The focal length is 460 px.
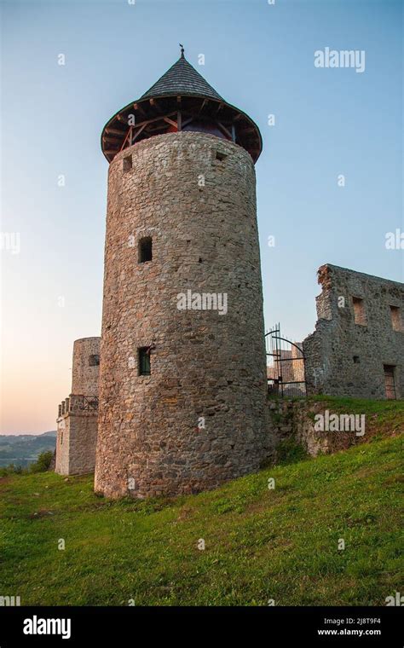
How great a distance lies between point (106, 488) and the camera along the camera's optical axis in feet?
42.4

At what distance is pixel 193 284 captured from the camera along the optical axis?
1305cm

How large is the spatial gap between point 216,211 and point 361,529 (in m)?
9.76

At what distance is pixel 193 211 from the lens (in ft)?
44.3

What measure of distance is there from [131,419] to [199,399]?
201 centimetres

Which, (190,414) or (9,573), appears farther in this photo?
(190,414)

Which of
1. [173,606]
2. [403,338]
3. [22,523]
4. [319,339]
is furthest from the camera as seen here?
[403,338]

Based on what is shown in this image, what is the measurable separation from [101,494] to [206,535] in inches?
237

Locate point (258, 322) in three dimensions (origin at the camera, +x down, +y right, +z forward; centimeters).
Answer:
(-4, 172, 1410)

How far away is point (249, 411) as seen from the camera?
42.4 ft

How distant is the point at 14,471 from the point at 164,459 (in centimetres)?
2258

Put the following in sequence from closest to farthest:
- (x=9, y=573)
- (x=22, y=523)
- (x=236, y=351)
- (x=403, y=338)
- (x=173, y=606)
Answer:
1. (x=173, y=606)
2. (x=9, y=573)
3. (x=22, y=523)
4. (x=236, y=351)
5. (x=403, y=338)

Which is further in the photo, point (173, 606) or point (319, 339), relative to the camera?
point (319, 339)

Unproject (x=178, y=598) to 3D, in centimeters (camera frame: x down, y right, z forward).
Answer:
(340, -29, 573)

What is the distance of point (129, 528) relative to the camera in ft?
31.9

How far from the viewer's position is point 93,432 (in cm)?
2158

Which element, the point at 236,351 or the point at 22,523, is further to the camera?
the point at 236,351

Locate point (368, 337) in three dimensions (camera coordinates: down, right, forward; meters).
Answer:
(0.53, 6.71, 18.67)

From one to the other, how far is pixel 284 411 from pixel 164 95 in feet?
33.9

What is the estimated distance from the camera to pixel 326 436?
12.5 metres

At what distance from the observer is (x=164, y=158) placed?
554 inches

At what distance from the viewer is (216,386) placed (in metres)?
12.6

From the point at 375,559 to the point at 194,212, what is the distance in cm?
1025
